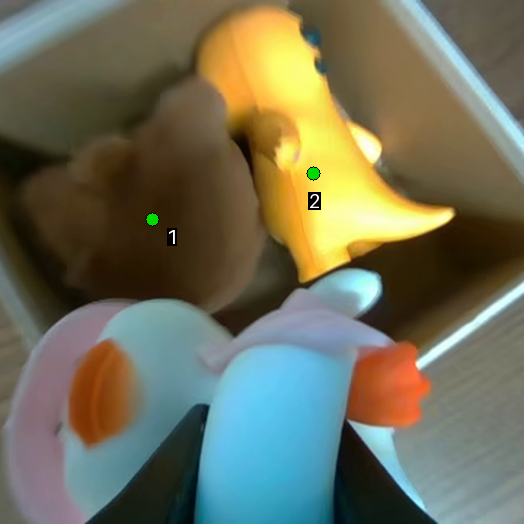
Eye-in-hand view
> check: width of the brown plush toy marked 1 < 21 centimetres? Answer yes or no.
Yes
